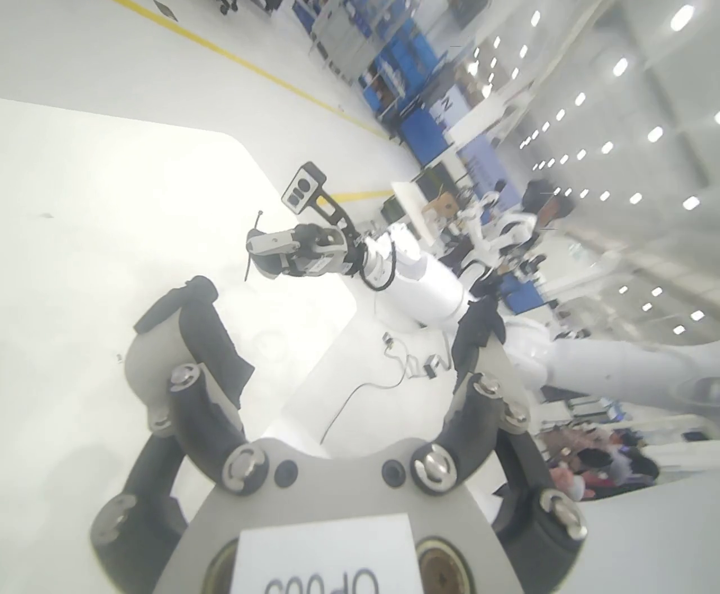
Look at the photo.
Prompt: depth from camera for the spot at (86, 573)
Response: 22.9 cm.

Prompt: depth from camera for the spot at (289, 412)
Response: 116.9 cm.

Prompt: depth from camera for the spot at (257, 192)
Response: 64.0 cm.

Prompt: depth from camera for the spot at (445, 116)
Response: 529.1 cm.

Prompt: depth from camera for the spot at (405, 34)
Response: 442.8 cm.

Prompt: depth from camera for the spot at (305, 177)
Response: 33.0 cm.

